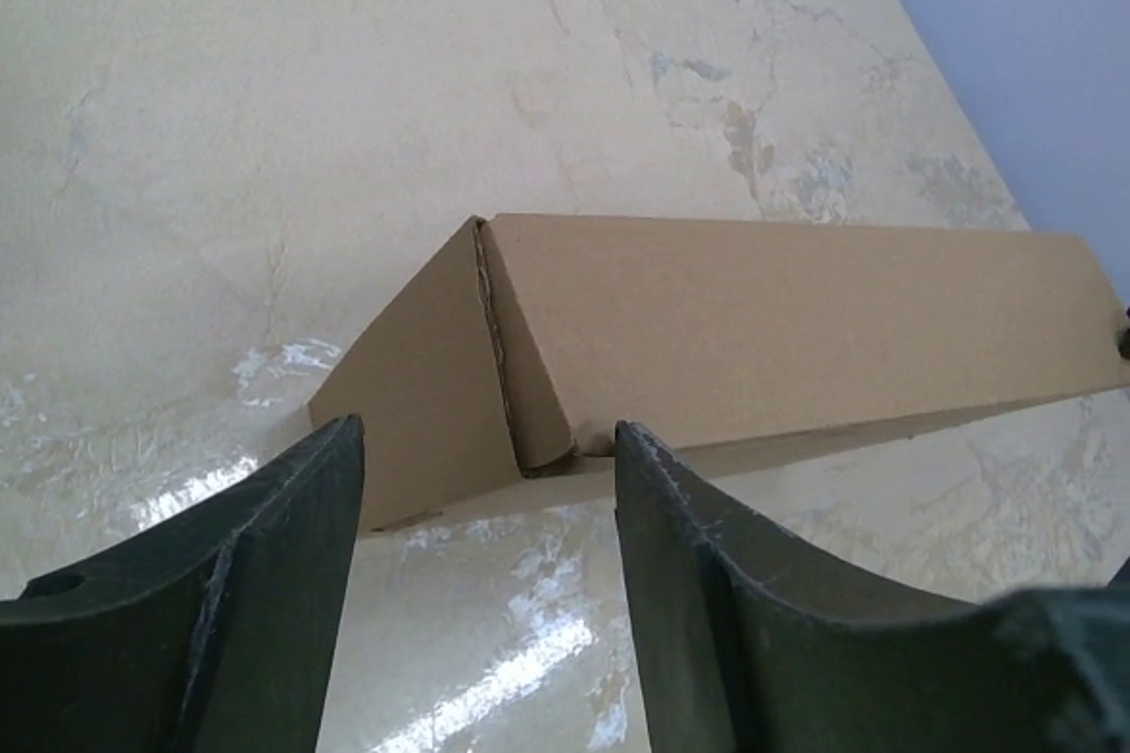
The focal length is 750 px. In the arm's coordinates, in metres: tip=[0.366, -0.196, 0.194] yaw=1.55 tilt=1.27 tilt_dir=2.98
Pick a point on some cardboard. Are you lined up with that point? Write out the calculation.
Cardboard: at (760, 342)
Spot straight below the gripper: (315, 533)
Gap right in the picture ≈ 0.074 m
Gap up in the picture ≈ 0.032 m
Picture right, in the arm's axes = (cos(yaw), sin(yaw)) = (cos(1.55), sin(1.55)) = (0.021, 1.000)
Picture up, in the arm's axes = (-sin(yaw), cos(yaw)) = (-1.000, 0.021)
Move = gap right × picture right + gap up × picture up = 0.074 × (0.021, 1.000) + 0.032 × (-1.000, 0.021) = (-0.030, 0.075) m
Goal = tip + move = (0.366, -0.196) + (-0.030, 0.075) = (0.336, -0.121) m
Length of the move = √((-0.030)² + 0.075²) = 0.081 m
Lined up (within 0.02 m)? 0.081 ≥ 0.02, so no
